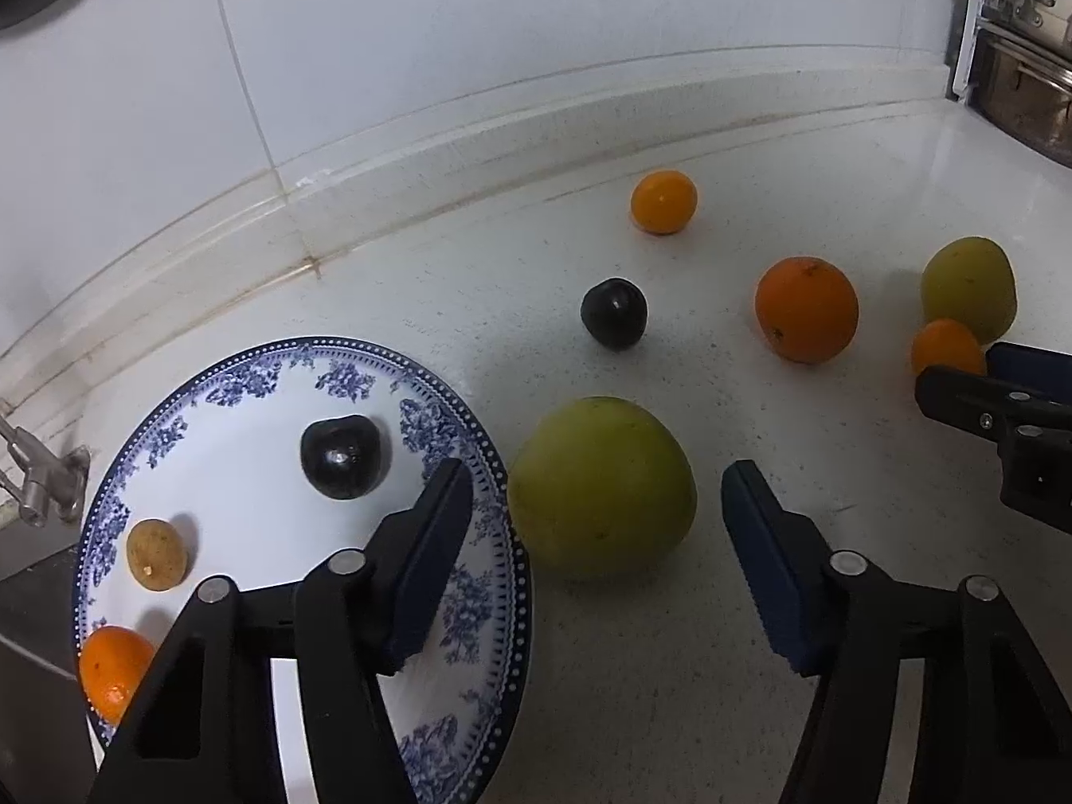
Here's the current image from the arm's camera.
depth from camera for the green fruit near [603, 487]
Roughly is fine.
Approx. 11 centimetres
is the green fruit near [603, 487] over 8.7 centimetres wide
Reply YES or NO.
NO
